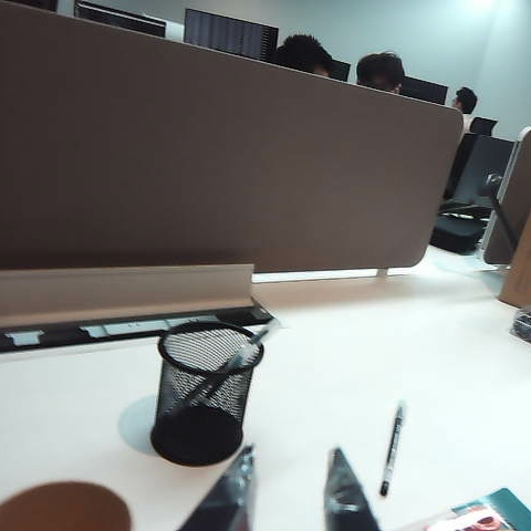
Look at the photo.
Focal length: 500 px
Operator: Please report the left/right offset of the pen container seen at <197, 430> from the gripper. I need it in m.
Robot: 0.116 m left
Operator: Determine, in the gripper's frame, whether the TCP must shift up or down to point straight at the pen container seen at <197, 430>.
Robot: down
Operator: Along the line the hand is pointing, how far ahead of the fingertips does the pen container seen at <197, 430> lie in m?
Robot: 0.242 m
